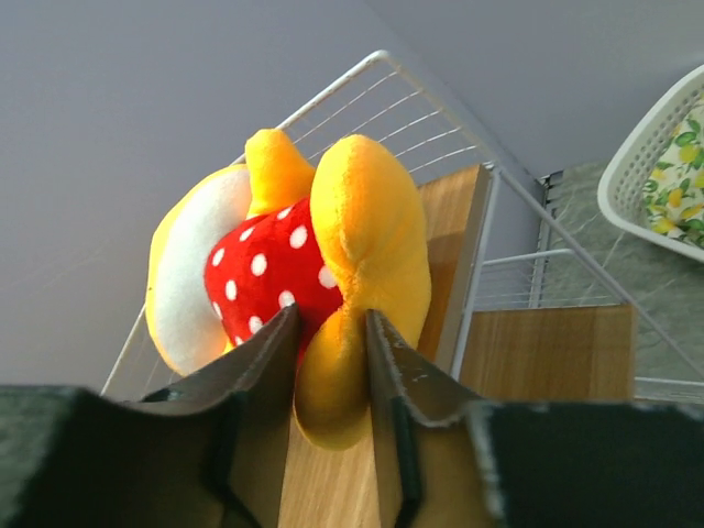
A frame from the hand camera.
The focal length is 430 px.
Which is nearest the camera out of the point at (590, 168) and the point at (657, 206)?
The point at (657, 206).
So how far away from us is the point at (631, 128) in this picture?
About 600 millimetres.
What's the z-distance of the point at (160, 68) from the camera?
About 356 millimetres.
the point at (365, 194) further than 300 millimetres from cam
No.
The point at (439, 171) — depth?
About 565 millimetres.
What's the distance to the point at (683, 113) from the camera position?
About 504 millimetres.
